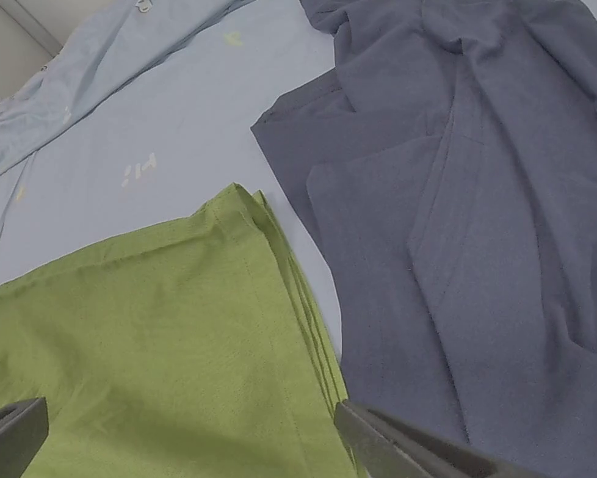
The camera sees the spot at [406, 293] at a depth of 186 millimetres.
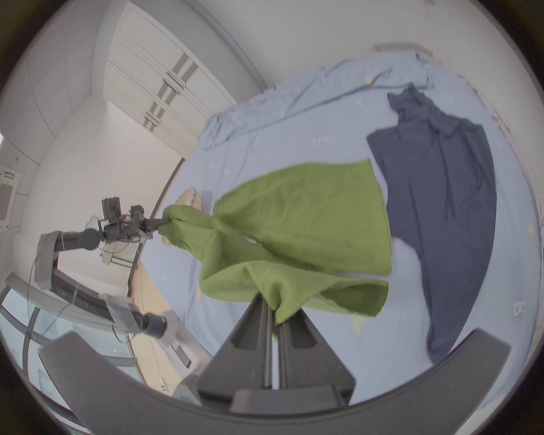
The camera sees the spot at [169, 320] at a depth of 379 millimetres.
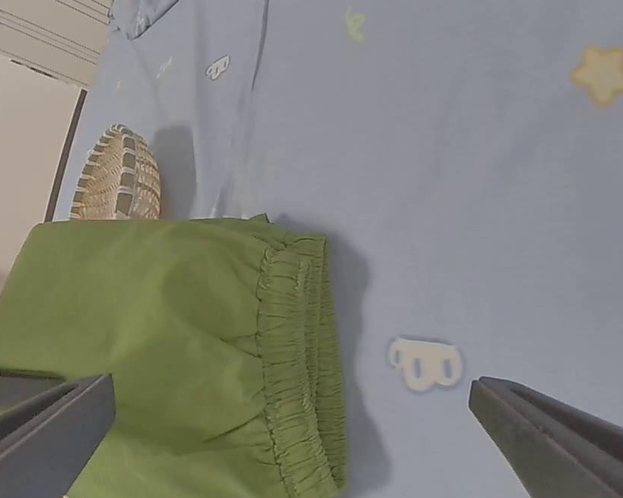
The camera sees the spot at [616, 355] at a depth of 168 millimetres.
